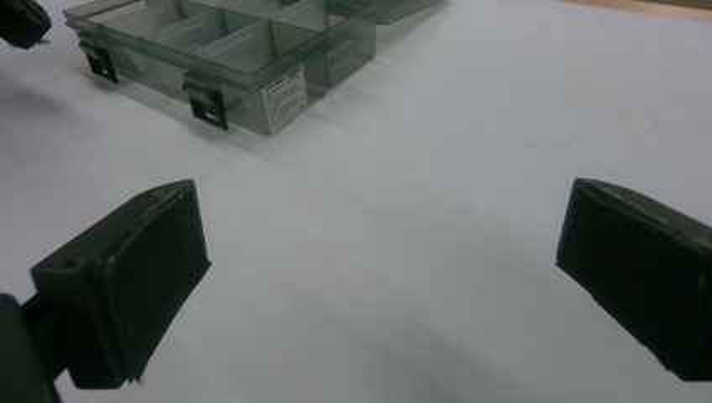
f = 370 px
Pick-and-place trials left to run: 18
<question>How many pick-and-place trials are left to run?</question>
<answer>18 trials</answer>
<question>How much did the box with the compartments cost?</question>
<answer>I can't tell its price from the photo.</answer>
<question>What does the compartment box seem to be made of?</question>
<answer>Clear, tinted plastic</answer>
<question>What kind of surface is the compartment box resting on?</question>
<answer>A plain white surface</answer>
<question>Out of the spot at (x=345, y=108) and the spot at (x=309, y=323), which is closer in?</question>
<answer>The spot at (x=309, y=323).</answer>
<question>the spot at (x=350, y=252) vs the box at (x=234, y=51), which is further away</question>
<answer>The box at (x=234, y=51).</answer>
